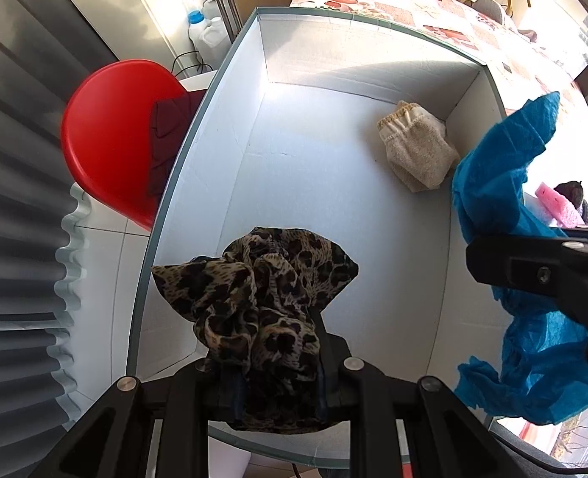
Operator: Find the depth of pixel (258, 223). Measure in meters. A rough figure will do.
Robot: Approx. 0.21 meters
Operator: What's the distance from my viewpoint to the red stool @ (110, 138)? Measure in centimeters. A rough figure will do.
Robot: Approx. 37 centimeters
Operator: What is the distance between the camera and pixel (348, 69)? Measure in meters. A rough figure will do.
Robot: Approx. 0.21 meters
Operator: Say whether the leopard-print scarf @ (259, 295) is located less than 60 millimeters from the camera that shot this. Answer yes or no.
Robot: No
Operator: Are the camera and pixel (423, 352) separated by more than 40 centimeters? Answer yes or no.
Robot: No
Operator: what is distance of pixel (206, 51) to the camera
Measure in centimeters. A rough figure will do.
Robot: Approx. 77 centimeters
